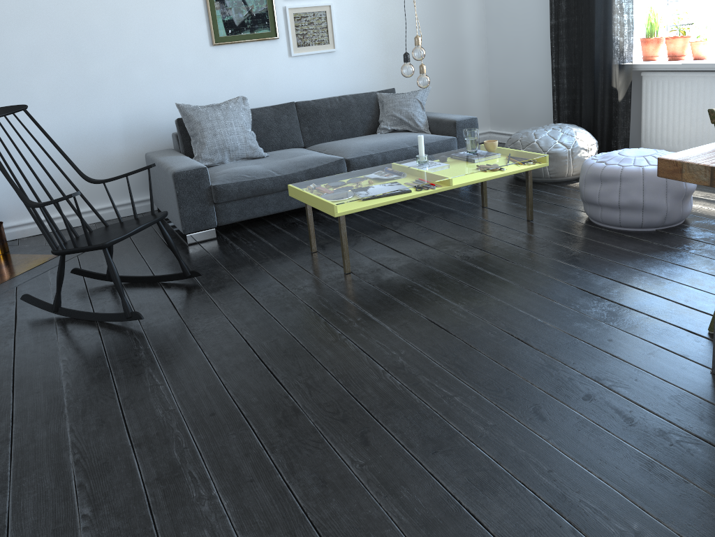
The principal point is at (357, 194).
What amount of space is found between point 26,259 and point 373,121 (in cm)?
277

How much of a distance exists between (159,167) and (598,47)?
3.39m

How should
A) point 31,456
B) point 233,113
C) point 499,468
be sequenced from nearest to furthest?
point 499,468 → point 31,456 → point 233,113

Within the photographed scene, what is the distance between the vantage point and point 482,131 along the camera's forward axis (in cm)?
628

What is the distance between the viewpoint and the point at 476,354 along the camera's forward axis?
2.27 metres

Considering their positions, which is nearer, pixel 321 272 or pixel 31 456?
pixel 31 456

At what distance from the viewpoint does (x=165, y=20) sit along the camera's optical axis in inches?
184

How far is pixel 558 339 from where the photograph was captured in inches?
91.1

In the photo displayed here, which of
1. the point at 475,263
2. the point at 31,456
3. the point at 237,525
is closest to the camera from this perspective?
the point at 237,525

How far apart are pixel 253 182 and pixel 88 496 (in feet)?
8.03

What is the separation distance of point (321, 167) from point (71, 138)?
189cm

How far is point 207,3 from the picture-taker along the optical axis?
15.7ft

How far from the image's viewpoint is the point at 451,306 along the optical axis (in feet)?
8.75

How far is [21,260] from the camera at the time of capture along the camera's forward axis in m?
3.93

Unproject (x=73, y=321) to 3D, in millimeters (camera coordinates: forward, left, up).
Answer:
(2920, 1348, -598)

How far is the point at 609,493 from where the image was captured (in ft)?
5.09

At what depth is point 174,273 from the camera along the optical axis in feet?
10.7

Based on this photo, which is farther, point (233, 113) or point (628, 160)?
point (233, 113)

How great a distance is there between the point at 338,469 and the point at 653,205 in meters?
2.34

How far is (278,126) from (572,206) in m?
2.27

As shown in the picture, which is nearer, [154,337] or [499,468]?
[499,468]

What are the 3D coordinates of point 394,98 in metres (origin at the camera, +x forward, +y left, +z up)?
(5.10, -0.30, 0.80)

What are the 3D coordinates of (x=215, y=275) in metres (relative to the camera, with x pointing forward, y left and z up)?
(3.34, 0.77, -0.43)
